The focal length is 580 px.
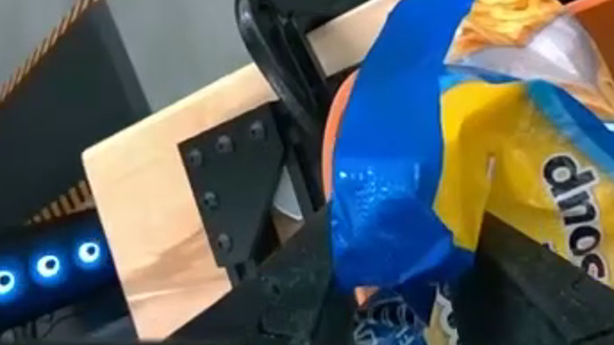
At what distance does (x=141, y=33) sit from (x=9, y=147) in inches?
33.89

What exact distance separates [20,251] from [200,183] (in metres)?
1.497

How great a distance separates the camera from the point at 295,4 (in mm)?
227

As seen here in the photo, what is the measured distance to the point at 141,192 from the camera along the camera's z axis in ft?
1.096

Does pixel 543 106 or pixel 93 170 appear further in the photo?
pixel 93 170

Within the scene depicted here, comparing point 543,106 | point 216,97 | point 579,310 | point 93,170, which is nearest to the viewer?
point 579,310

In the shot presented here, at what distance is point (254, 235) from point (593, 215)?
17.5cm

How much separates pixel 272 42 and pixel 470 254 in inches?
5.73

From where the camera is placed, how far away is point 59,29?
1755 millimetres

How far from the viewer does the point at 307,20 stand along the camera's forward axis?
0.227 meters

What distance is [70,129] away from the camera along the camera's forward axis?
181.7cm

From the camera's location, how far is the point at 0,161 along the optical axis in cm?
213.5

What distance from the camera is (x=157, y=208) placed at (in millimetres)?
328

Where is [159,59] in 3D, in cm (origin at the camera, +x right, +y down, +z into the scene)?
(-37.5, -29.0, 149.1)

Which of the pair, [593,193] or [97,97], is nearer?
[593,193]

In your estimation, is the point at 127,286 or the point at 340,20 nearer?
the point at 340,20

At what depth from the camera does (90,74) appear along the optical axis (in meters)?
1.696

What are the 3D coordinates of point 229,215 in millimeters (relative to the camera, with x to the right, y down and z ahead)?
(-33, 18, 259)

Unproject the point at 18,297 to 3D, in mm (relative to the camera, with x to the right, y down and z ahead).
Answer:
(-741, 319, 1574)

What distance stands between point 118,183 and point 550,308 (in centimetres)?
31.3

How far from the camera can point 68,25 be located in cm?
171.8

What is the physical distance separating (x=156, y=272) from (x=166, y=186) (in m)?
0.053

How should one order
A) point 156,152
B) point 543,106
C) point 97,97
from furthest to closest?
point 97,97 > point 156,152 > point 543,106
